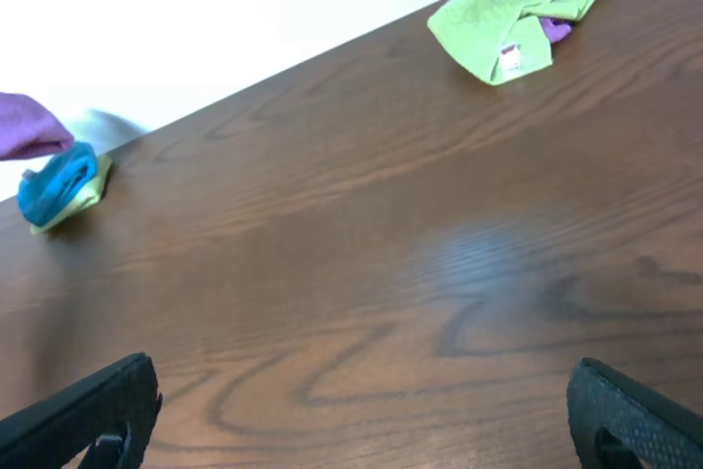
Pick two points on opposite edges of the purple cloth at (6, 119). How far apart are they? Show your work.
Actual size ≈ 10.0 cm
Opposite edges: (2, 93), (12, 159)
Size in pixels = √((12 − 2)² + (159 − 93)²) = 67 px
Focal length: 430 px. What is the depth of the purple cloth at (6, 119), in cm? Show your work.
Depth = focal length × actual size ÷ size in pixels = 430 × 10.0 ÷ 67 = 64.2 cm
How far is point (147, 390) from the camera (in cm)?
9.1
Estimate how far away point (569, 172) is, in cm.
40.5
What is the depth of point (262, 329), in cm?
44.5
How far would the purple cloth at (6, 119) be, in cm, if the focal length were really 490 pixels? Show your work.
Depth = focal length × actual size ÷ size in pixels = 490 × 10.0 ÷ 67 = 73.1 cm
